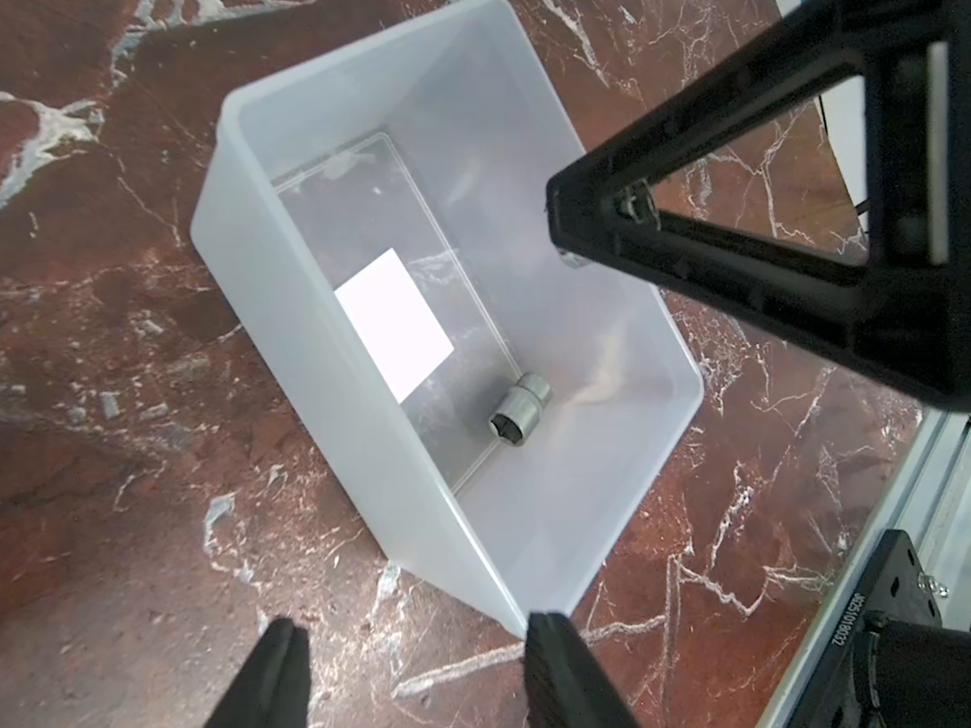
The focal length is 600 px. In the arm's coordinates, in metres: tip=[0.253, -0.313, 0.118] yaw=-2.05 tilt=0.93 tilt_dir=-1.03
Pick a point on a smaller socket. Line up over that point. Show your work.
Smaller socket: at (516, 418)
Going straight down, the gripper lands at: (215, 569)
Gap right in the picture ≈ 0.102 m
Gap up in the picture ≈ 0.044 m
Picture right, in the arm's axes = (cos(yaw), sin(yaw)) = (cos(-2.05), sin(-2.05)) = (-0.461, -0.887)
Picture up, in the arm's axes = (-sin(yaw), cos(yaw)) = (0.887, -0.461)
Move = gap right × picture right + gap up × picture up = 0.102 × (-0.461, -0.887) + 0.044 × (0.887, -0.461) = (-0.008, -0.111) m
Goal = tip + move = (0.253, -0.313) + (-0.008, -0.111) = (0.245, -0.424) m
Distance to move = √((-0.008)² + (-0.111)²) = 0.111 m
Lined up already (within 0.02 m)? 0.111 ≥ 0.02, so no
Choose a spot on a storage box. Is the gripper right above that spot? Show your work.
Storage box: at (396, 146)
Going straight down, the gripper lands at: (215, 569)
Gap right in the picture ≈ 0.058 m
Gap up in the picture ≈ 0.145 m
Picture right, in the arm's axes = (cos(yaw), sin(yaw)) = (cos(-2.05), sin(-2.05)) = (-0.461, -0.887)
Picture up, in the arm's axes = (-sin(yaw), cos(yaw)) = (0.887, -0.461)
Move = gap right × picture right + gap up × picture up = 0.058 × (-0.461, -0.887) + 0.145 × (0.887, -0.461) = (0.102, -0.118) m
Goal = tip + move = (0.253, -0.313) + (0.102, -0.118) = (0.355, -0.431) m
Distance to move = √(0.102² + (-0.118)²) = 0.156 m
Lined up (within 0.02 m)? 0.156 ≥ 0.02, so no
